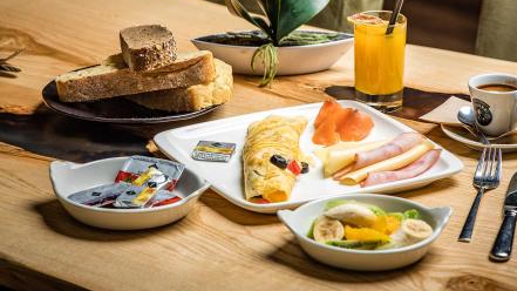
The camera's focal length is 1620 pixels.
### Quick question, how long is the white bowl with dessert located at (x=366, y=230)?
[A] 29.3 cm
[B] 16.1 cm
B

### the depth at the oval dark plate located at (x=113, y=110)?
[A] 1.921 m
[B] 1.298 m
A

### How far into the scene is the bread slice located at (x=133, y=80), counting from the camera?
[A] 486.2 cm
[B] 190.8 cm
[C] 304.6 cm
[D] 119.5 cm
B

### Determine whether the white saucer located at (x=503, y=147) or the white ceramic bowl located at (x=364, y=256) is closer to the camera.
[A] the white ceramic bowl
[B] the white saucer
A

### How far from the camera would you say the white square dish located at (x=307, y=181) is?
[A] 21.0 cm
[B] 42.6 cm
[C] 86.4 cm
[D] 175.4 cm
D

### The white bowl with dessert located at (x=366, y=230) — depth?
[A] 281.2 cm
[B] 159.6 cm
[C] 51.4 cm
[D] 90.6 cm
B

